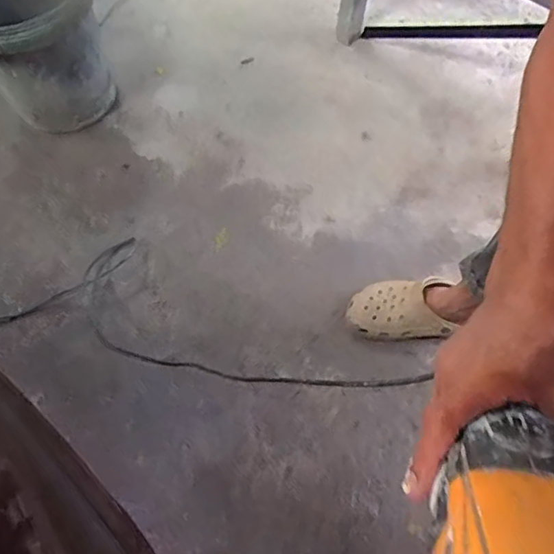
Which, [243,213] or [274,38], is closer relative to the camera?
[243,213]

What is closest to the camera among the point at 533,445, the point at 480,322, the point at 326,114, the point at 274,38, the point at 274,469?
the point at 533,445

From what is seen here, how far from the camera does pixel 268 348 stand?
1.028 metres

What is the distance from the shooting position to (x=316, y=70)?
1.365 meters

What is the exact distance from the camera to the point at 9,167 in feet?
3.777

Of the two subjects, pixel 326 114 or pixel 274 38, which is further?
pixel 274 38

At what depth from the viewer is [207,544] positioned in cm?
87.7

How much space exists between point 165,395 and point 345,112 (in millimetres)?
777

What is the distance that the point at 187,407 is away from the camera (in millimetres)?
985

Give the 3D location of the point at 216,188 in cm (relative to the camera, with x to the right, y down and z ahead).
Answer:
(-13.6, -19.9, 119.9)

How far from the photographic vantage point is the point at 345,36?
1.375m

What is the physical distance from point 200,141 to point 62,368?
592 mm

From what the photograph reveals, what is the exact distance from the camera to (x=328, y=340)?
1.038m

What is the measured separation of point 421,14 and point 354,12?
24.4 centimetres

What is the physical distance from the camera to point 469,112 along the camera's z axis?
4.181ft

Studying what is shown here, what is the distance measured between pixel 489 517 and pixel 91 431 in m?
0.839

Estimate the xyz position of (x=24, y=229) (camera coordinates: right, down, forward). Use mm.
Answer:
(-556, -104, 1162)

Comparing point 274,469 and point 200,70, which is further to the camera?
point 200,70

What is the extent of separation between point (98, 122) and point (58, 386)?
62.8cm

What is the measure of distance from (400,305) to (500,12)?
961mm

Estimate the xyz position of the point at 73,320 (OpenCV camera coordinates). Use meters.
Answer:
(-0.390, 0.084, 1.021)

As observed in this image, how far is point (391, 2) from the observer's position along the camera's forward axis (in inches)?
57.39

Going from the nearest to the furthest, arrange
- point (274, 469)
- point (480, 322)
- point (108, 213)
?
point (480, 322) < point (274, 469) < point (108, 213)
